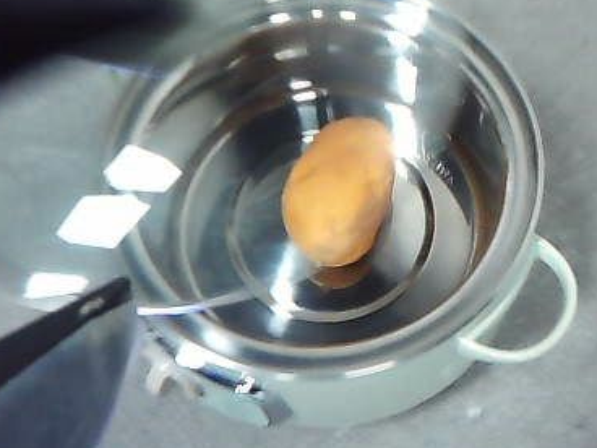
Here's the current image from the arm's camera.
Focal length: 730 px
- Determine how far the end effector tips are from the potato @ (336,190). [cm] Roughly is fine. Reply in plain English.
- The gap between the jaw tips and the potato @ (336,190) is about 29 cm.
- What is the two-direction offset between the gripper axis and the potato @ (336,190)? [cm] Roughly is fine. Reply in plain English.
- In the gripper's own frame, pointing the fingers straight at the potato @ (336,190) calls for a shift of 3 cm left and 10 cm down.
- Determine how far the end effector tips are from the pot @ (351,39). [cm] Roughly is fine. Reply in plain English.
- The gap between the jaw tips and the pot @ (351,39) is about 33 cm.
